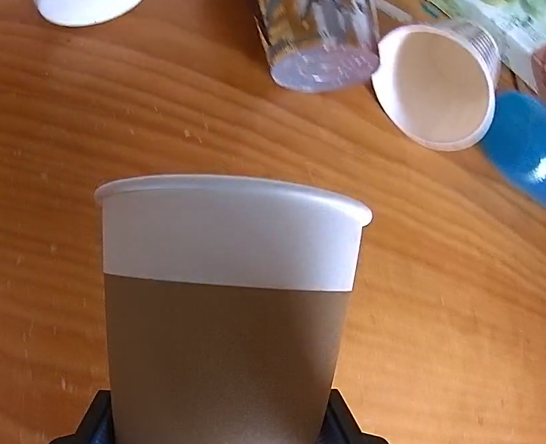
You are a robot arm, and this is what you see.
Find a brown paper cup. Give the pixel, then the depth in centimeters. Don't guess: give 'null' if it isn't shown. column 224, row 342, 7.6 cm
